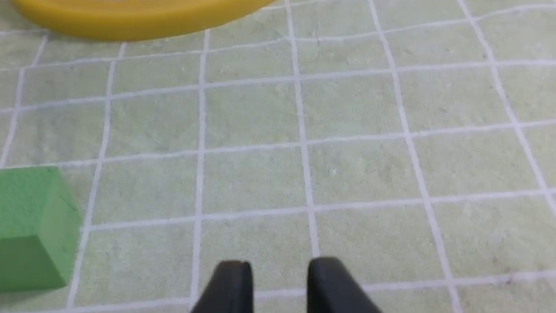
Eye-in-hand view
farthest of the surface at x=345, y=198 and the surface at x=174, y=4: surface at x=174, y=4
distance the surface at x=69, y=251 to the surface at x=174, y=4 (centimeters): 16.5
the surface at x=69, y=251 distance from lens (centimeters): 26.1
distance from the surface at x=262, y=22 to the surface at x=431, y=246 (centimeters): 17.6
the surface at x=345, y=198–the surface at x=376, y=261 distance (centimeters): 3.4
camera-to-surface at x=431, y=246 distance (centimeters): 25.7
